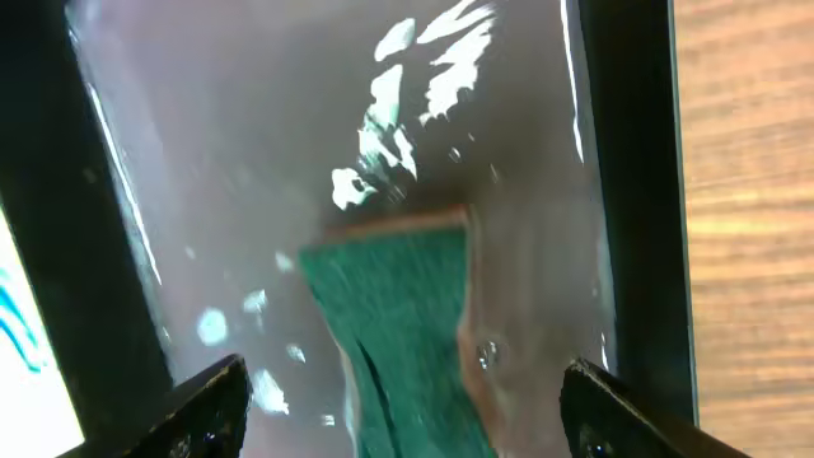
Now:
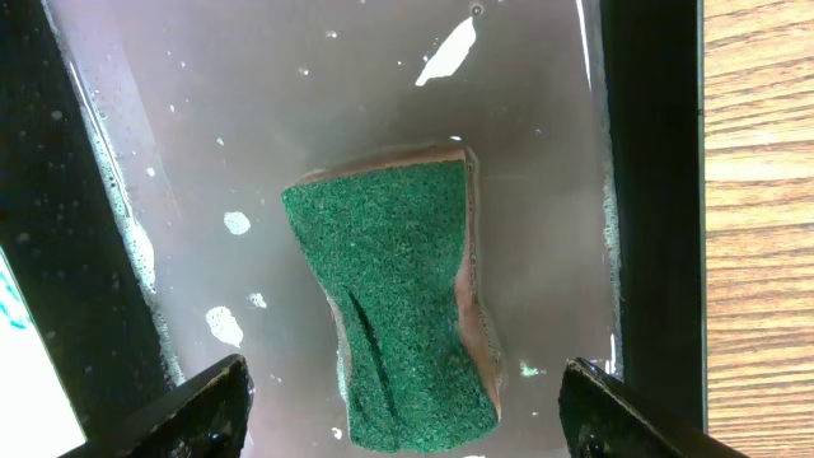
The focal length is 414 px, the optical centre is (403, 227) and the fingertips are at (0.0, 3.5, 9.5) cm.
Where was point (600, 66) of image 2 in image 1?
[590, 128]
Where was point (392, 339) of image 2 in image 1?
[399, 389]
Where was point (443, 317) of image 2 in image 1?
[446, 368]
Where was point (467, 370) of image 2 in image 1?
[470, 420]
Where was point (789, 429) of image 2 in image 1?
out of view
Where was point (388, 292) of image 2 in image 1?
[395, 345]
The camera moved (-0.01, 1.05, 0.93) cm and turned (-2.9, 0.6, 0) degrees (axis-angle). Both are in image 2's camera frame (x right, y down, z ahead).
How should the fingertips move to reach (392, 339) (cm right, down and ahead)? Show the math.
Match in image 1: (399, 389)
Lens distortion: small
Corrected for the turn = (399, 389) rotated by (2.9, -0.6, 0) degrees = (395, 365)
Disparity in y = 365 - 339 = 26 px
Pixels from centre = 365 - 227 = 138 px
Depth = (focal length · move down - pixels from centre · move ahead) / disparity = (414 · 1.05 - 138 · 0.93) / 26 = (434.7 - 128.34) / 26 = 306.36 / 26 = 11.8 cm
Right of the camera = (x - centre x) · depth / focal length = (392 - 403) · 11.8 / 414 = -0.3 cm
Down from the camera = (y - centre y) · depth / focal length = (339 - 227) · 11.8 / 414 = 3.2 cm
Offset = (right, down, depth) - fingertips = (-0.3, 3.2, 11.8) - (0.0, 3.5, 9.5) = (-0.3, -0.3, 2.3) cm
If I closed now, would that point be between the fingertips? no
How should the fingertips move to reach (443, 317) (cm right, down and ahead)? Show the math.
Match in image 1: (446, 368)
Lens distortion: small
Corrected for the turn = (446, 368) rotated by (2.9, -0.6, 0) degrees = (441, 345)
Disparity in y = 345 - 317 = 28 px
Pixels from centre = 345 - 227 = 118 px
Depth = (focal length · move down - pixels from centre · move ahead) / disparity = (414 · 1.05 - 118 · 0.93) / 28 = (434.7 - 109.74) / 28 = 324.96 / 28 = 11.6 cm
Right of the camera = (x - centre x) · depth / focal length = (443 - 403) · 11.6 / 414 = 1.1 cm
Down from the camera = (y - centre y) · depth / focal length = (317 - 227) · 11.6 / 414 = 2.5 cm
Offset = (right, down, depth) - fingertips = (1.1, 2.5, 11.6) - (0.0, 3.5, 9.5) = (1.1, -1.0, 2.1) cm
If I closed now, would that point be between the fingertips? no
